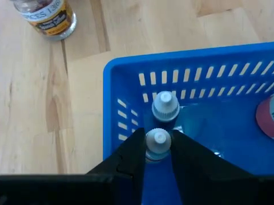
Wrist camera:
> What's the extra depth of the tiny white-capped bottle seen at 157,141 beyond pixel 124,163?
Around 3.3 cm, I think.
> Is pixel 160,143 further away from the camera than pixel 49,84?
No
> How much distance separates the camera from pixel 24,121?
16.3 cm or so.
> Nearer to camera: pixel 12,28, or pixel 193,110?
Pixel 193,110, by the look of it.
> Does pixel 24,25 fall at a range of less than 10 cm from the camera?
No
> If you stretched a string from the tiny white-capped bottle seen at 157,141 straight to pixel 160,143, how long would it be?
I'd say 0.2 cm.
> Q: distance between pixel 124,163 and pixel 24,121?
~13.5 cm
